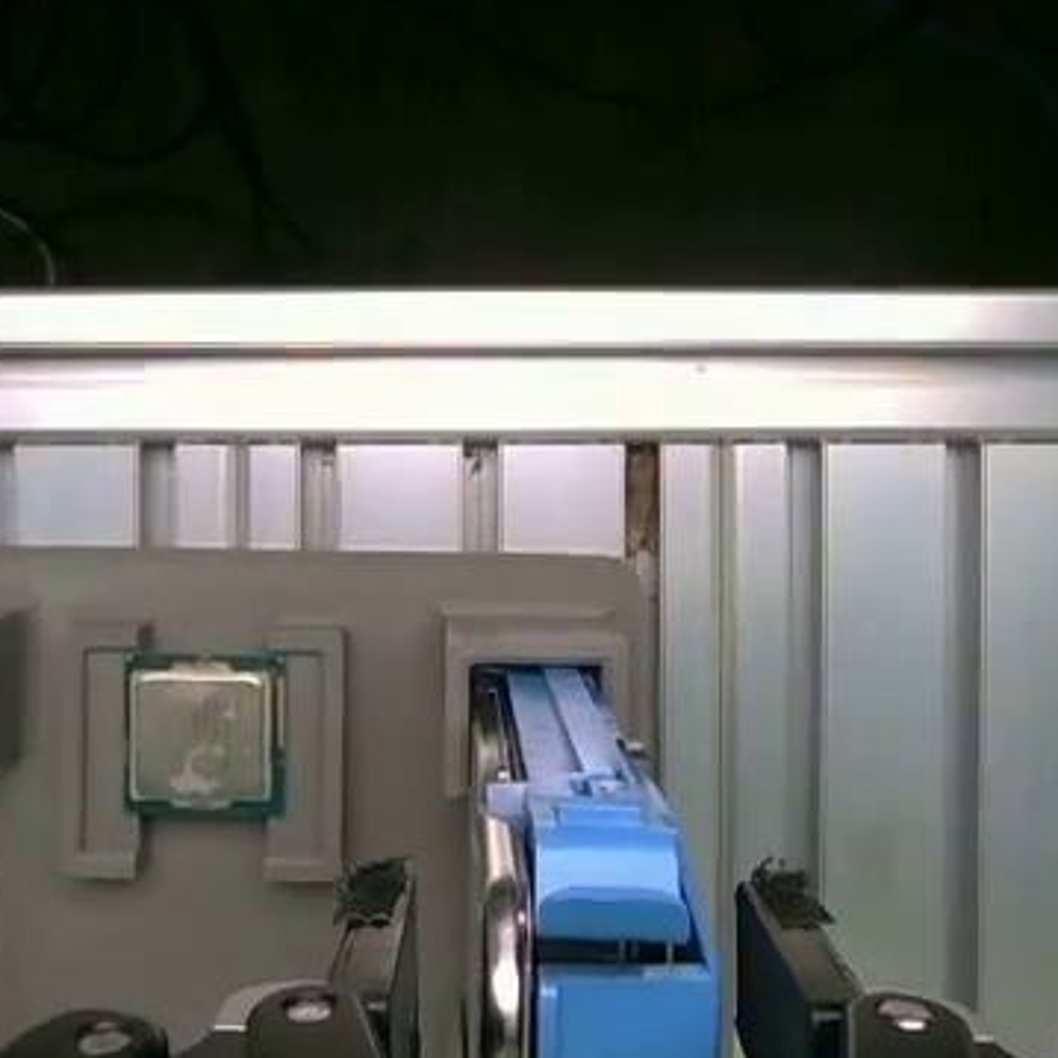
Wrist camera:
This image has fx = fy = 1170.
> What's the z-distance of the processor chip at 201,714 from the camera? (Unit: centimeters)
26.5 cm
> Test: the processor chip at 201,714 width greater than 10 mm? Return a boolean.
true
